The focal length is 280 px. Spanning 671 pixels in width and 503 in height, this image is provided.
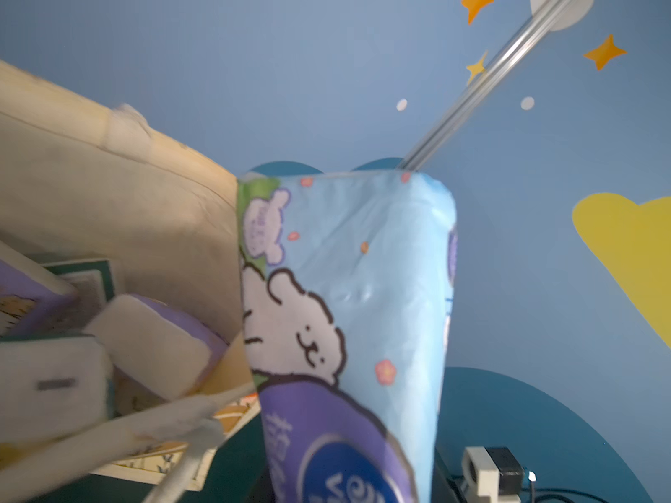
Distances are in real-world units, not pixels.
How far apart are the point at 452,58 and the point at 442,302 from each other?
2.233 ft

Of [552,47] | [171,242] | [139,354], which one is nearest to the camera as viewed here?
[139,354]

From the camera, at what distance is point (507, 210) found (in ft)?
2.001

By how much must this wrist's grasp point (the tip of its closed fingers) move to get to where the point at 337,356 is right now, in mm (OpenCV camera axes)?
(-5, -32, -33)

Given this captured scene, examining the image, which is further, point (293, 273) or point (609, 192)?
point (609, 192)

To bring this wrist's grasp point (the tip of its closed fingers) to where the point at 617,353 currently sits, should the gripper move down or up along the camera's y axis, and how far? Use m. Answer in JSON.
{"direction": "down", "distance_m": 0.129}

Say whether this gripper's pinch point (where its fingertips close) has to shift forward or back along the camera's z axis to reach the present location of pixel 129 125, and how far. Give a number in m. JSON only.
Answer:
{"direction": "forward", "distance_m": 0.141}

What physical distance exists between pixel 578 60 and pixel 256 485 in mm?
799

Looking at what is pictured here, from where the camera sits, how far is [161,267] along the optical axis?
0.332 metres

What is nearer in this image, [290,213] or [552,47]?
[290,213]

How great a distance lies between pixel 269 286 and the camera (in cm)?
6.3

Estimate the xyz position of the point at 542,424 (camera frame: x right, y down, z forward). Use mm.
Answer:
(445, 349, 568)

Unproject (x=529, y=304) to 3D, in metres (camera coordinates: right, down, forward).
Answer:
(0.422, 0.108, 0.583)

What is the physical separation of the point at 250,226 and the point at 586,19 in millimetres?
807

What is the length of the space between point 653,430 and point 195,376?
0.769 meters

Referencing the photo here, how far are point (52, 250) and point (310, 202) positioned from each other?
1.151 ft

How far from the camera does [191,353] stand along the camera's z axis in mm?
267

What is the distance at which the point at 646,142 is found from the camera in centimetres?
48.7

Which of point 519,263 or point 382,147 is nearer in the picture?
point 519,263

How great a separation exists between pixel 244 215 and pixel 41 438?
18.2cm

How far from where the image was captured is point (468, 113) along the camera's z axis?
660 millimetres

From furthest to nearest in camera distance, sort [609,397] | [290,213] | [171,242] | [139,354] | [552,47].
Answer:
1. [552,47]
2. [609,397]
3. [171,242]
4. [139,354]
5. [290,213]

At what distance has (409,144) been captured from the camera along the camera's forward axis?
710 millimetres

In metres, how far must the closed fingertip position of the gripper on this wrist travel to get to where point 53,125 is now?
0.266

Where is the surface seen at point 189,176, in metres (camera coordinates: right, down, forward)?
(-0.141, -0.067, 0.285)

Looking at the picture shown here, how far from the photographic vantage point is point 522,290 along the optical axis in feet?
1.937

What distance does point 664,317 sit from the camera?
46.8 cm
